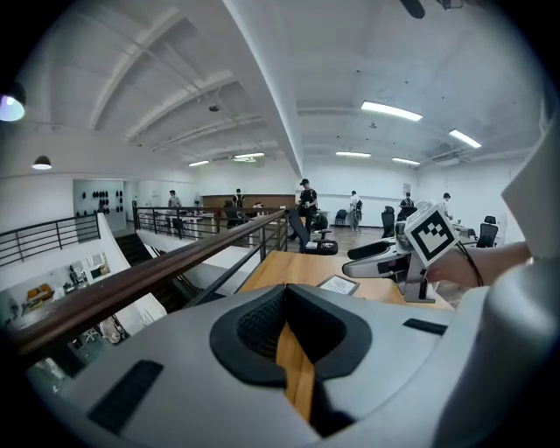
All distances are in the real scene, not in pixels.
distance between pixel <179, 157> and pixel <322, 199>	7.1 m
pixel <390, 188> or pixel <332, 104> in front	Pixel <332, 104>
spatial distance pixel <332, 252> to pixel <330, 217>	4.2 m
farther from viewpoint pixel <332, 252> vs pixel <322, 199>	Pixel <322, 199>
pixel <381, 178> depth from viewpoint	5.0 m
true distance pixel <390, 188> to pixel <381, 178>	0.7 m
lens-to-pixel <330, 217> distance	5.8 m
